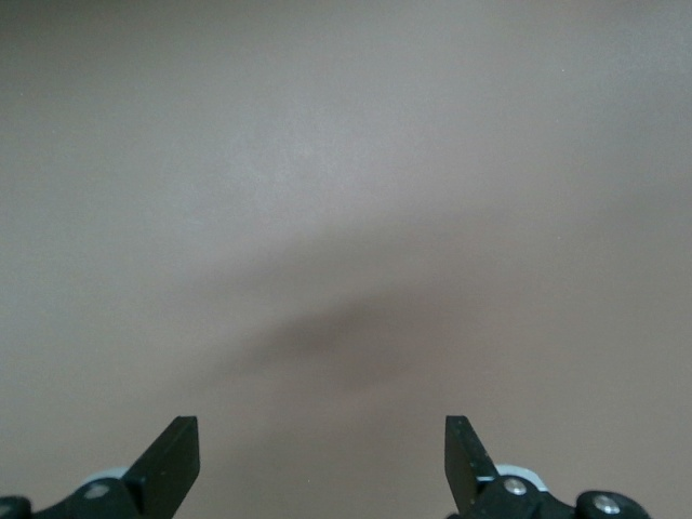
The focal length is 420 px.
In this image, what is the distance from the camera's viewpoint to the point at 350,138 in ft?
1.19

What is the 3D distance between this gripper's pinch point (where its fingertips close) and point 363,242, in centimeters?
22.9

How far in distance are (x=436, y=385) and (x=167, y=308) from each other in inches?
10.18

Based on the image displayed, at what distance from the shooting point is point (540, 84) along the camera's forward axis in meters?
0.37

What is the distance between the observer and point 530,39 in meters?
0.37

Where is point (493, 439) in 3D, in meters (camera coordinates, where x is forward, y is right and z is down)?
(0.416, 0.144, 0.175)

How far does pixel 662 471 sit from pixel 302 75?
53.7 cm

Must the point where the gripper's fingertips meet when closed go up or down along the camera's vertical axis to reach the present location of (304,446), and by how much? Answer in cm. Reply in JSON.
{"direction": "down", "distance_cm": 11.1}

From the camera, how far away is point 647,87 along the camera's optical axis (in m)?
0.38

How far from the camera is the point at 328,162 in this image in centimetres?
36.4

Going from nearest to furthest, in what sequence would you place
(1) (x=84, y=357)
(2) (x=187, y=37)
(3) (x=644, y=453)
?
1. (2) (x=187, y=37)
2. (1) (x=84, y=357)
3. (3) (x=644, y=453)

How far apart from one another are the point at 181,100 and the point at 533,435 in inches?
17.91

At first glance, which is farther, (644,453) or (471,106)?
(644,453)

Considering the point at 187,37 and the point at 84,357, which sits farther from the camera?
the point at 84,357

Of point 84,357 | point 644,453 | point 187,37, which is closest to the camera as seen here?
point 187,37

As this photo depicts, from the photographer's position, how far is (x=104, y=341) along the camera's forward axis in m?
0.37

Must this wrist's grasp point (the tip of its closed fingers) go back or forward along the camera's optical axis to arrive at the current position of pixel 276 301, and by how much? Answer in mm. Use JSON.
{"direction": "forward", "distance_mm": 212}

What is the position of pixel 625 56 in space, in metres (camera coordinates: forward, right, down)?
(0.376, 0.250, -0.188)

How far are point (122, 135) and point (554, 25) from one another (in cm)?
38.4

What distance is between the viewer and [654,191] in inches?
15.61

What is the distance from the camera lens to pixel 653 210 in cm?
39.9

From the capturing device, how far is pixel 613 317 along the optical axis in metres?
0.41

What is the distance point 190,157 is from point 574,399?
0.43m

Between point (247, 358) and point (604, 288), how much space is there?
1.143 ft

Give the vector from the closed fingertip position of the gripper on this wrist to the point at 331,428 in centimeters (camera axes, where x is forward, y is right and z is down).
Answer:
(23.4, -0.7, 9.4)

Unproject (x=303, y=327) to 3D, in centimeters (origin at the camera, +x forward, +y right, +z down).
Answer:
(38.2, -4.2, 5.7)

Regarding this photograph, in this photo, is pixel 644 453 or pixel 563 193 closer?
pixel 563 193
